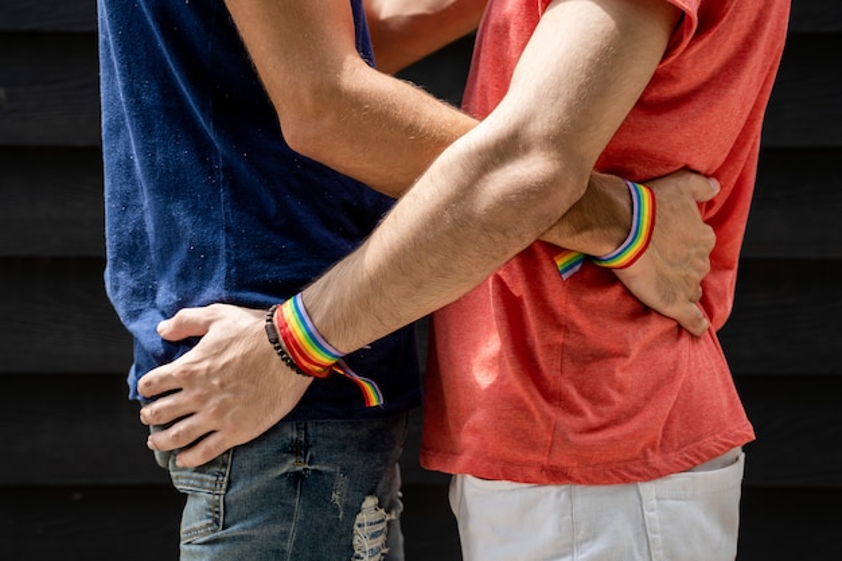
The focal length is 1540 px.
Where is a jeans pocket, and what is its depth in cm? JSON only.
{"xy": [202, 495], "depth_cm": 139.3}
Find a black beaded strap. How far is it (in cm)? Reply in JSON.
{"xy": [279, 345], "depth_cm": 133.9}
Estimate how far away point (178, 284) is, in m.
1.396
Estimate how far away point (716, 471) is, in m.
1.377
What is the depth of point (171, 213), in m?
1.391
